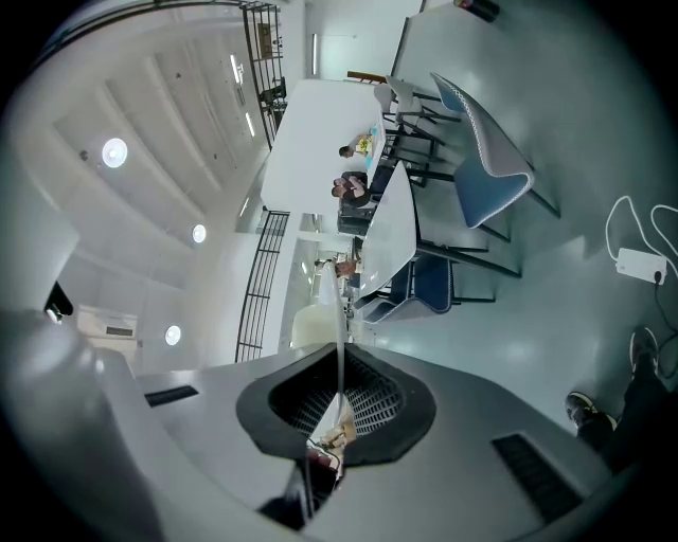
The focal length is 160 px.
Q1. For this image, determine the depth of the surface at <441, 131>.
A1. 1.33 m

Q2. Tell me the distance from the viewpoint to the surface at <268, 241>.
A2. 5.08 m

Q3. Quick check: how far is the surface at <354, 255> from the surface at <245, 256>?
A3. 3.76 m

